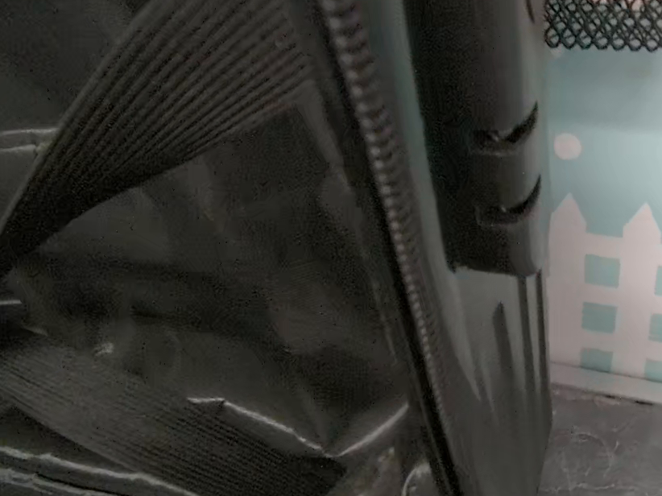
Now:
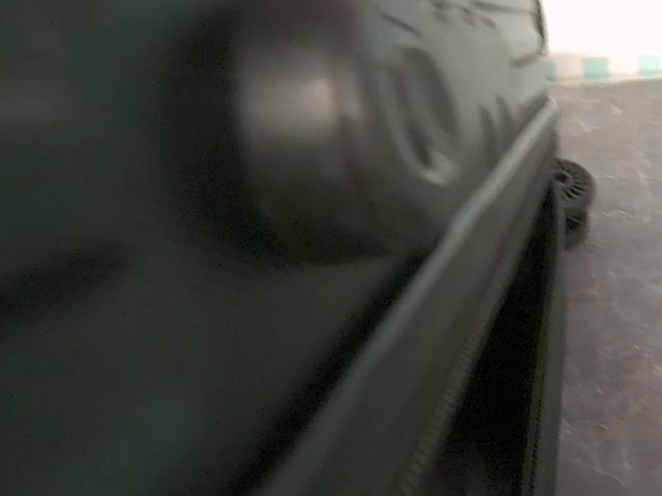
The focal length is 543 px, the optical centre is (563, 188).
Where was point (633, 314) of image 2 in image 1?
out of view
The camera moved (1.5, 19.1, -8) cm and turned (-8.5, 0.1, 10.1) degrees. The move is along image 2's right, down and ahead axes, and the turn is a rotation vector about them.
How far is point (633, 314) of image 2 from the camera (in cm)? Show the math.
Same point in image 1: out of view, so can't triangulate
Estimated depth ≈ 36.4 cm
